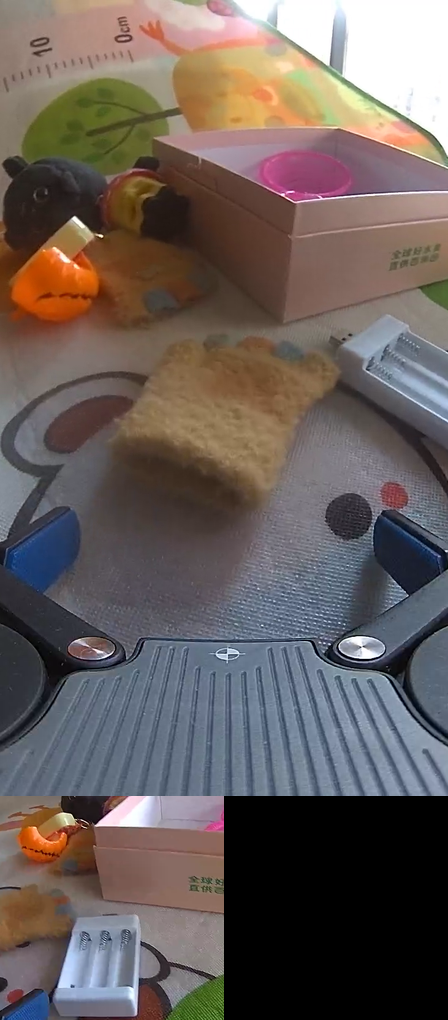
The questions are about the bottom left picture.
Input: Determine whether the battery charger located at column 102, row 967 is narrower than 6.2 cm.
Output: yes
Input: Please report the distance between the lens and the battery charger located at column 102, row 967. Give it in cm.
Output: about 18.6 cm
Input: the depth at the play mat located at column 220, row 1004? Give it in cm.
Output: about 17.2 cm
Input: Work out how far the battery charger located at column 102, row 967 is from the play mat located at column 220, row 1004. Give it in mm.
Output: about 75 mm
